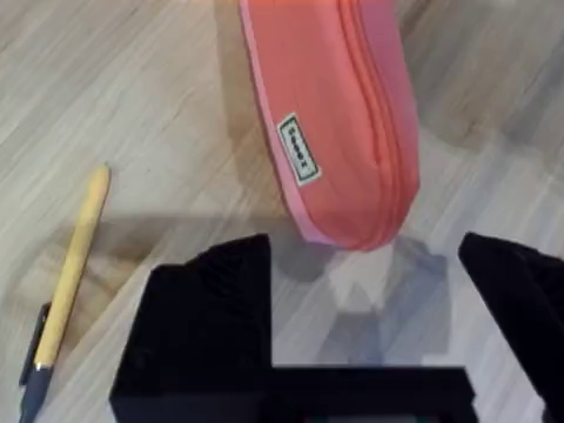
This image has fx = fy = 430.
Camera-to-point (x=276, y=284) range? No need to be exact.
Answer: Approx. 263 millimetres.
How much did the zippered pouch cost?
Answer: The photo doesn't show what the pouch cost, so I can't tell.
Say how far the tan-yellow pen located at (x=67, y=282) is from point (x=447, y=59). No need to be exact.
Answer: Approx. 289 millimetres.
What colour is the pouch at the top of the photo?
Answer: Coral pink
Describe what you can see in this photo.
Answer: A zippered fabric pouch with a small label lies on a light wood-grain surface, with a slim pen to its left. Dark gripper parts stick into the view from the bottom and the right, and soft shadows fall across the surface.
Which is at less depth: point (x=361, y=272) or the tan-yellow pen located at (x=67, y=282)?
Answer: The tan-yellow pen located at (x=67, y=282).
